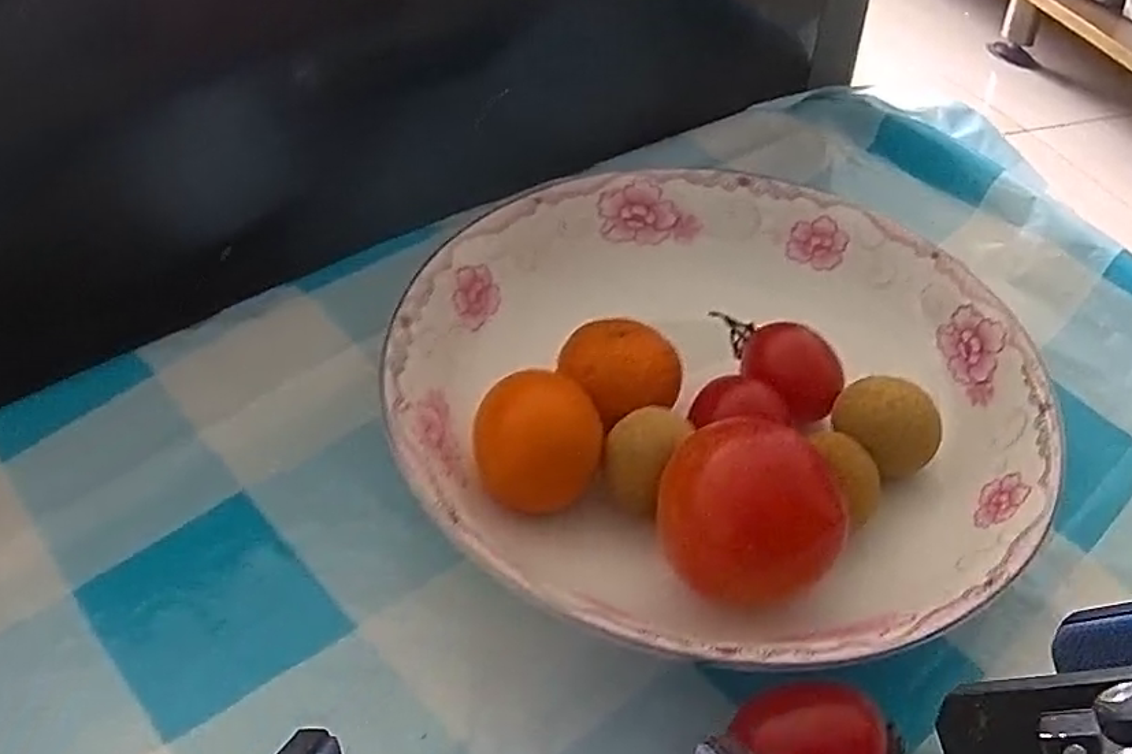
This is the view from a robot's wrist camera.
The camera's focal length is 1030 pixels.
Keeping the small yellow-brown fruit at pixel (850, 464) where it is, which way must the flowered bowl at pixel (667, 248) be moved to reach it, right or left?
right
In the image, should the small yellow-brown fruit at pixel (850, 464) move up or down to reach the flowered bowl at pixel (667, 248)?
up
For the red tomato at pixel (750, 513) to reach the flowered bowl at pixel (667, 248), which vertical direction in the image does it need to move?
up
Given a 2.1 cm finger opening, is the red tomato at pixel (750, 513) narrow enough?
no
